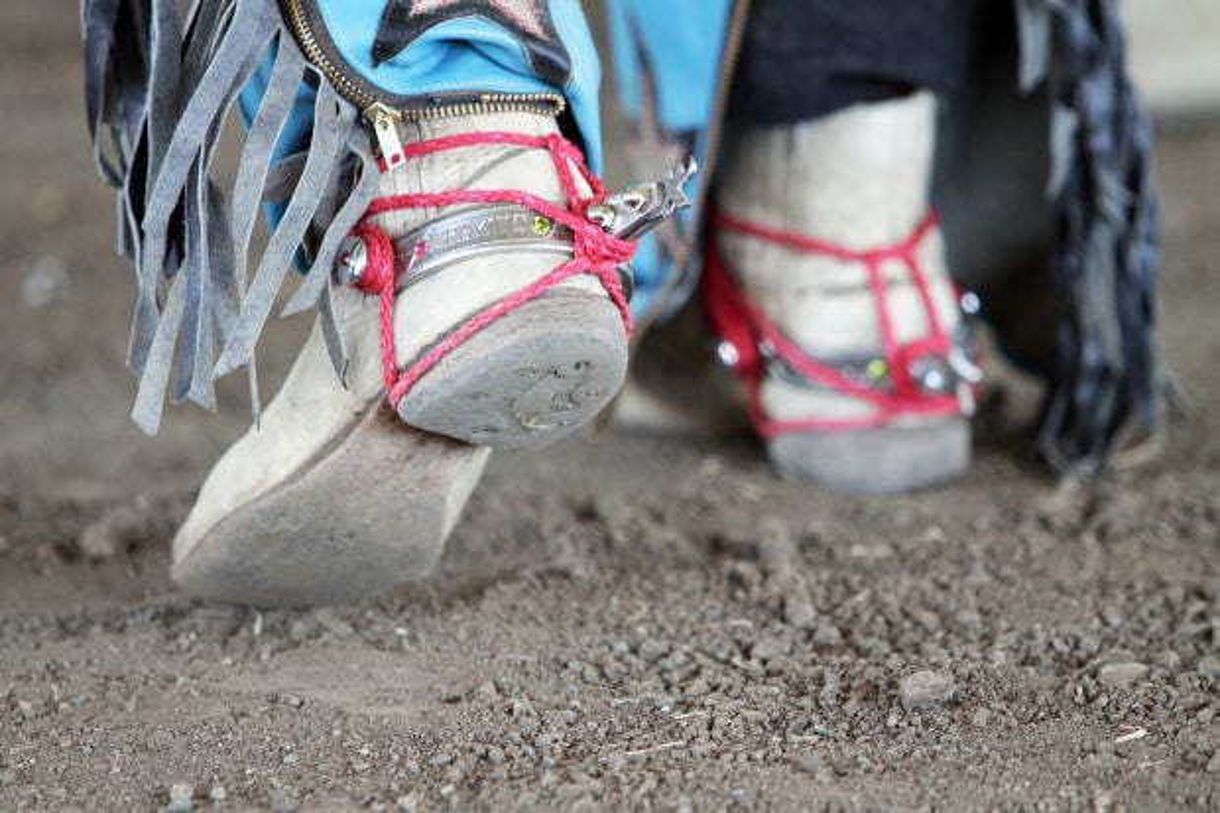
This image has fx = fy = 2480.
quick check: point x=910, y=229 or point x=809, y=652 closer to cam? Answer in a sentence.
Of point x=910, y=229 and point x=809, y=652, nearest the camera position is point x=809, y=652.
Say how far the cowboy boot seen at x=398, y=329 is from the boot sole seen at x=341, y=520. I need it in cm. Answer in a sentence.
From the cowboy boot seen at x=398, y=329 to the boot sole seen at x=341, y=520 it is 6.7 centimetres.
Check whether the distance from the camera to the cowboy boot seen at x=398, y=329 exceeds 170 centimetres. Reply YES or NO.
NO
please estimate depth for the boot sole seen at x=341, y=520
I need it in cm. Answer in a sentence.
The boot sole seen at x=341, y=520 is at a depth of 76.7 centimetres.
